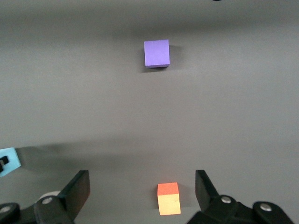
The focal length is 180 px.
Operator: Can you tell how far the blue block at (8, 161) is from the camera in centimetres? Return JSON.
Robot: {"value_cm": 52.7}
Operator: Can you tell how far the purple block at (156, 52) is from the camera in centimetres? Return JSON.
Robot: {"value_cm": 45.5}
Operator: Can you tell how far the orange block at (168, 198) is from the camera in centimetres? Return JSON.
Robot: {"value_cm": 50.7}
Operator: Can you tell how far the point at (116, 122) is from the camera in centimetres? Return JSON.
Robot: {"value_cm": 53.9}
Operator: Can you tell how far the point at (114, 189) is from the camera in centimetres? Return JSON.
Robot: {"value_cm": 57.3}
Operator: Can you tell how far the point at (267, 113) is from the camera in centimetres? Return JSON.
Robot: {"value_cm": 51.6}
